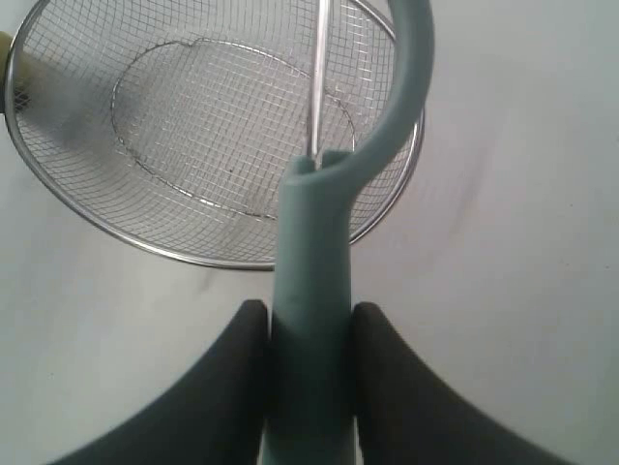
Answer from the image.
From the peeler at (311, 292), how far is the spot at (423, 264)? Give it in mm. 227 millimeters
From the spot at (201, 77), how far is the spot at (338, 355)? Give it in mm. 331 millimeters
From the spot at (203, 32), how far is the spot at (437, 278)? Give it in mm. 271 millimeters
From the spot at (53, 390), how far is the spot at (578, 301)? Give it in mm. 376 millimeters
How much greater is the camera distance to the spot at (203, 32) than to the spot at (578, 301)? Give it in mm. 96 millimeters
Camera distance of the peeler at (311, 292)? Give it in mm. 113 millimeters
For this image, determine the depth of the spot at (53, 390). Give it in mm. 364 millimeters
